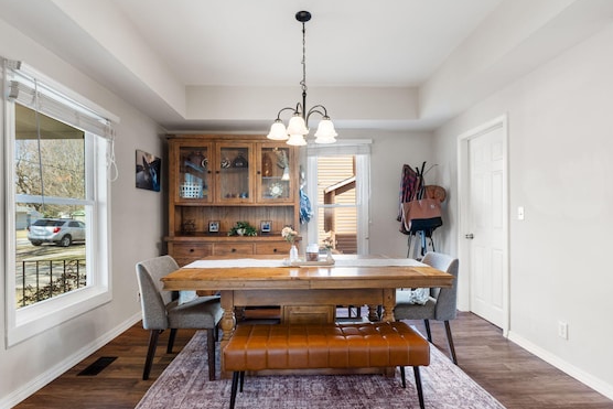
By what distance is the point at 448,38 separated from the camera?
313 centimetres

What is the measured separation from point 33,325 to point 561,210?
3.61m

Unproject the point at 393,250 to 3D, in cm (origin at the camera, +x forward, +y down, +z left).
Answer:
(492, 63, -117)

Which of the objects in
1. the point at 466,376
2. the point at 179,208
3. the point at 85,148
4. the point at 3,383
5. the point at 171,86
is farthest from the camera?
the point at 179,208

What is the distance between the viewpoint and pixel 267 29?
116 inches

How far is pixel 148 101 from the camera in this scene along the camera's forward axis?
361 centimetres

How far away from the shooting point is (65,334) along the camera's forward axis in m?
2.61

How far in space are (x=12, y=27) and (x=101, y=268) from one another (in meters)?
1.91

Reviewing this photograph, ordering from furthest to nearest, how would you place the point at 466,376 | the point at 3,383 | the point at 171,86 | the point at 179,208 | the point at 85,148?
the point at 179,208 → the point at 171,86 → the point at 85,148 → the point at 466,376 → the point at 3,383

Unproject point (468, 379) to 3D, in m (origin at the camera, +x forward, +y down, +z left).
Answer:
(2.37, 1.15, -1.06)

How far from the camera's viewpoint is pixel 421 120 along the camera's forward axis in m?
4.43

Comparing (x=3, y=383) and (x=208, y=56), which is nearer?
(x=3, y=383)

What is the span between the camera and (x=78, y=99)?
2.71 metres

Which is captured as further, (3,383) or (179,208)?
(179,208)

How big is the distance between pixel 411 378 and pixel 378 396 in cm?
36

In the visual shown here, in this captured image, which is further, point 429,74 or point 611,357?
point 429,74

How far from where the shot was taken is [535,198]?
2863 mm

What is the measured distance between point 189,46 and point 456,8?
222 cm

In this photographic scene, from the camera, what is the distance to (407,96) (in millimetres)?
4346

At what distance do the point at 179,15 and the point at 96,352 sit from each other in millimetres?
2707

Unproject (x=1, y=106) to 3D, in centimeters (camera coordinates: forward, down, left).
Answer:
(209, -56, 173)

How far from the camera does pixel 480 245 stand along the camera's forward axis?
388 cm

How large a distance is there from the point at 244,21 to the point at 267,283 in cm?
201
